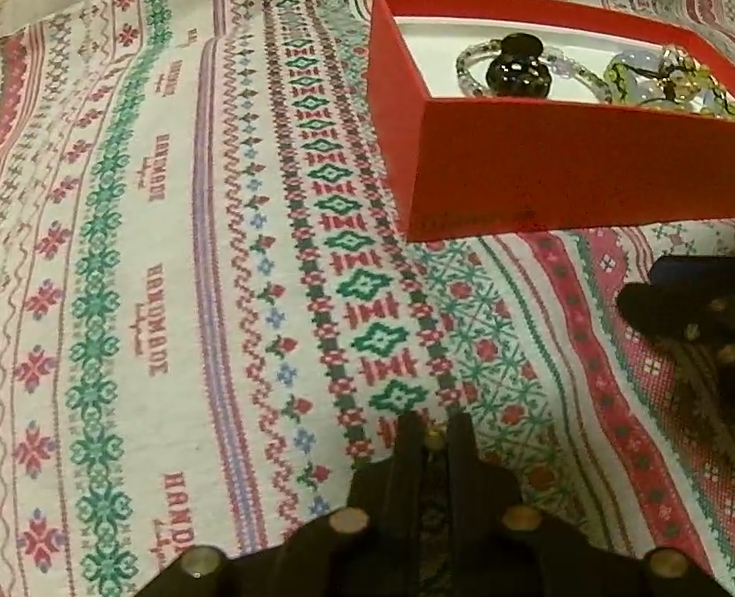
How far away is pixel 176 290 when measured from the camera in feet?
0.486

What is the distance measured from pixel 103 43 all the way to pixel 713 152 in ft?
1.194

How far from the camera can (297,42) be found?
22.7cm

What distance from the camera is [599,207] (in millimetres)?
160

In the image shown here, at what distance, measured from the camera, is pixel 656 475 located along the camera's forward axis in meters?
0.116

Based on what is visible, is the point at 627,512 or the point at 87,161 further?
the point at 87,161

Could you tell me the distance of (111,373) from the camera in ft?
0.438

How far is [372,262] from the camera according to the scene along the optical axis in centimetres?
15.1

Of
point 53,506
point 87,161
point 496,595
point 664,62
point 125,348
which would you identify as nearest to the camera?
point 496,595

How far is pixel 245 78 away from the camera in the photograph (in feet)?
0.689

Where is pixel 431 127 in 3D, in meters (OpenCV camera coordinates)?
(0.016, -0.046, 0.122)

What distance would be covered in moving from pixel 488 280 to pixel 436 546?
0.279 feet

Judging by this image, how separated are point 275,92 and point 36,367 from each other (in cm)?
15.5

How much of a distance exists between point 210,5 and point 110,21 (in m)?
0.076

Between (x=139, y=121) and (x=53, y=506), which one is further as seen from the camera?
(x=139, y=121)

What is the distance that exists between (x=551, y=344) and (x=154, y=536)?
0.427 ft

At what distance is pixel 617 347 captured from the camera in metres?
0.140

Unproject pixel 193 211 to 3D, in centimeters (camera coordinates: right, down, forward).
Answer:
(-6.4, -3.2, 16.5)

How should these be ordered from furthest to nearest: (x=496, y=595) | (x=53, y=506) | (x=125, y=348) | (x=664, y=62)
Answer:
1. (x=664, y=62)
2. (x=125, y=348)
3. (x=53, y=506)
4. (x=496, y=595)

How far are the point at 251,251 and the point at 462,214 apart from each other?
0.071 metres

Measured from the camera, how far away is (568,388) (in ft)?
0.433

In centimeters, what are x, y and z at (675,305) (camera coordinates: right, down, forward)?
(9.3, 0.2, 12.3)

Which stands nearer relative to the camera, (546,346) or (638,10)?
(546,346)
